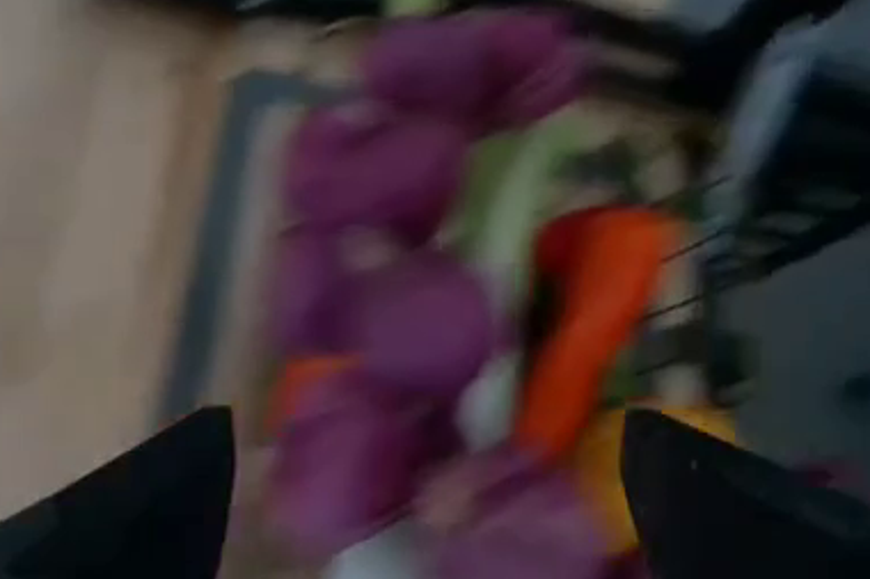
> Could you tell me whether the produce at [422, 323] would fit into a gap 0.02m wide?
no
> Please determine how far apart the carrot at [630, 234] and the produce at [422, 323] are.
0.17m
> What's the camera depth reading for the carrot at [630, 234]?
0.32m
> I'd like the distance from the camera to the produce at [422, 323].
0.19m
